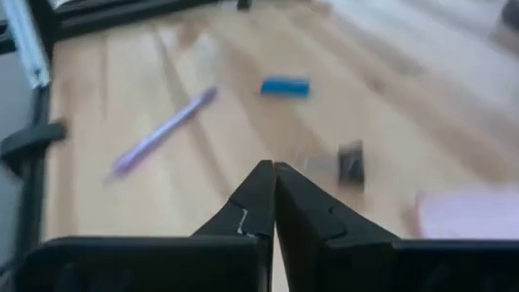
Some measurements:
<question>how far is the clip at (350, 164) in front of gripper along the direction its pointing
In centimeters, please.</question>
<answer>12.6</answer>
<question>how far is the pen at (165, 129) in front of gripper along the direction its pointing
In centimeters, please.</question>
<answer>18.0</answer>
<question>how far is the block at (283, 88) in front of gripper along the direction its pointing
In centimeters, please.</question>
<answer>22.7</answer>
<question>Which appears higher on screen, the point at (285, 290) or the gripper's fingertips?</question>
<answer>the gripper's fingertips</answer>
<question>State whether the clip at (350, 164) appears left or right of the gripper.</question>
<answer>right</answer>
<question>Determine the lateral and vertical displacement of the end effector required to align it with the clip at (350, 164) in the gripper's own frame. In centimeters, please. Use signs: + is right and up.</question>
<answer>(7.4, -6.6)</answer>
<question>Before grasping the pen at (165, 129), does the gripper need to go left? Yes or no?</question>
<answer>yes</answer>
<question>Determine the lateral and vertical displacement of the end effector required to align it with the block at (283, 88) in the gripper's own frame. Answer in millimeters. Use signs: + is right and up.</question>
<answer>(31, -30)</answer>
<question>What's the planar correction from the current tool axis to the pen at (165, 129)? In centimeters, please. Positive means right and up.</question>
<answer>(-8.5, -5.9)</answer>
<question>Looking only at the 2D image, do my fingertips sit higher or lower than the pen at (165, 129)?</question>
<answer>lower</answer>
